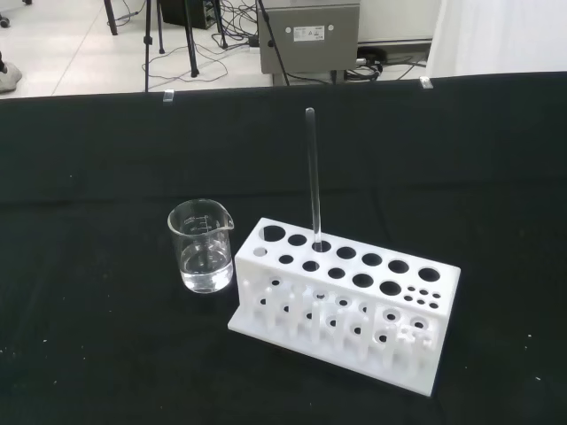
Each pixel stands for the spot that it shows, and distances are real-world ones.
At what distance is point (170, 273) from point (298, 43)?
1969mm

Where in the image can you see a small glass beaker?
(202,244)

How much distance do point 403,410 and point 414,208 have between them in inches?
12.50

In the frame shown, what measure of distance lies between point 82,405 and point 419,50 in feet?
8.911

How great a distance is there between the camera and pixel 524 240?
2.362ft

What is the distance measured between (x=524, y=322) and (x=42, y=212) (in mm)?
656

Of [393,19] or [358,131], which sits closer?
[358,131]

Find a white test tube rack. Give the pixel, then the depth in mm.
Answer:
(344, 300), 554 mm

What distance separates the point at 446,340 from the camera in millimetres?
601

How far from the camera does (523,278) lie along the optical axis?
2.192ft

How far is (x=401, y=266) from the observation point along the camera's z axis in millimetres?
579

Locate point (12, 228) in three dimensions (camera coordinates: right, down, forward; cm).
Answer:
(-38.2, 2.2, 76.3)

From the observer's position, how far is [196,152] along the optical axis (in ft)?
2.948

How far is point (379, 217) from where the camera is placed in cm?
76.3

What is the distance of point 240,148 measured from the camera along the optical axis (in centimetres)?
90.4

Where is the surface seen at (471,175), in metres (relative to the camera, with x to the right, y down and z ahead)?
(0.283, -0.058, 0.831)

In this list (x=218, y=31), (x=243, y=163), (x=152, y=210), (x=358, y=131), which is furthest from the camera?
(x=218, y=31)

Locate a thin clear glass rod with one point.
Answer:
[312,178]

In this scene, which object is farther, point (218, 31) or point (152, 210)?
point (218, 31)

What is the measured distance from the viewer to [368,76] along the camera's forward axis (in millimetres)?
2780
